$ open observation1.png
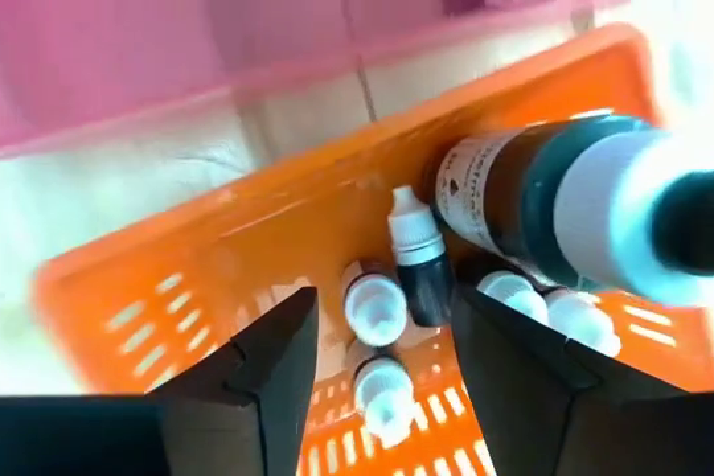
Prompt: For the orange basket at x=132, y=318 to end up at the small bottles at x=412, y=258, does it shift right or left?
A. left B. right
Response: B

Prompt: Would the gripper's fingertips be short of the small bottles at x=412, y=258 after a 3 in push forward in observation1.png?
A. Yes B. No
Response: B

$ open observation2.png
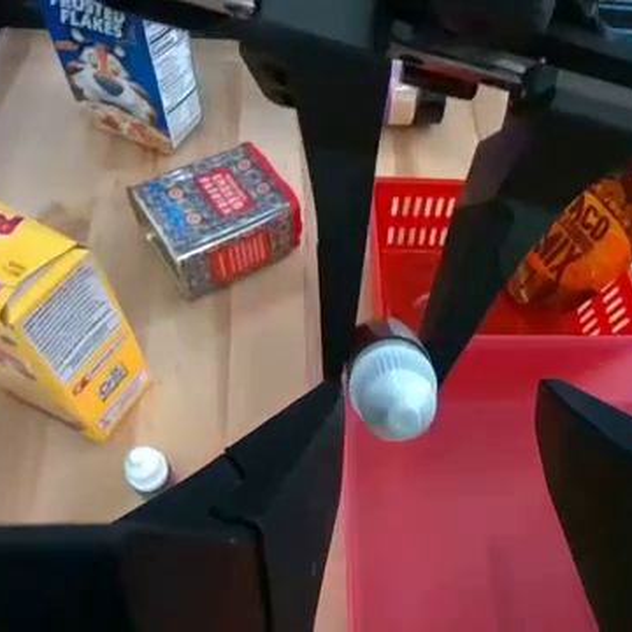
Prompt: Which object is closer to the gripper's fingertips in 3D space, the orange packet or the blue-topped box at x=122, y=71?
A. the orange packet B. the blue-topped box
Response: A

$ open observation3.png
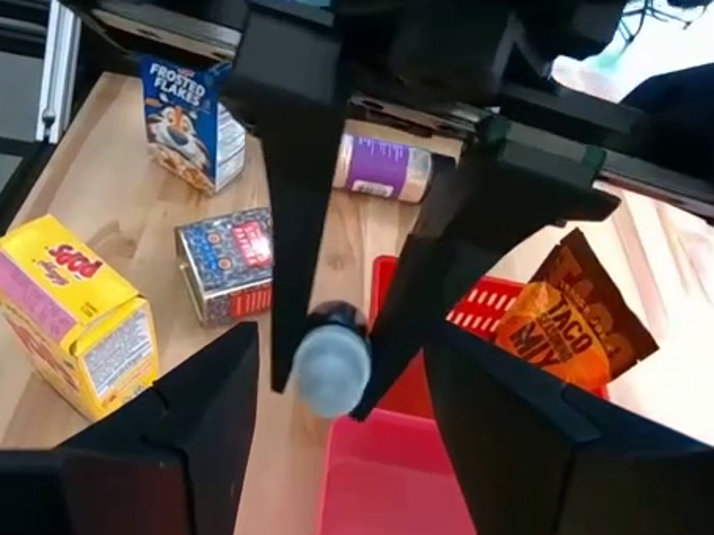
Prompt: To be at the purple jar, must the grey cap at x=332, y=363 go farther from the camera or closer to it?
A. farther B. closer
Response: A

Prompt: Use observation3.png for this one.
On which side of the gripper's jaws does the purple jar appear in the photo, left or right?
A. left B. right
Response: B

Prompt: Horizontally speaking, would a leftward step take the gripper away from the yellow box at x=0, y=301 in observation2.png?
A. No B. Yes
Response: A

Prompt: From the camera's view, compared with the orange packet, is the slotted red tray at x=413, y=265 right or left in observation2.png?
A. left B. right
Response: A

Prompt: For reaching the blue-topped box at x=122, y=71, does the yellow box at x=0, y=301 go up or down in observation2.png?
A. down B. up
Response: B

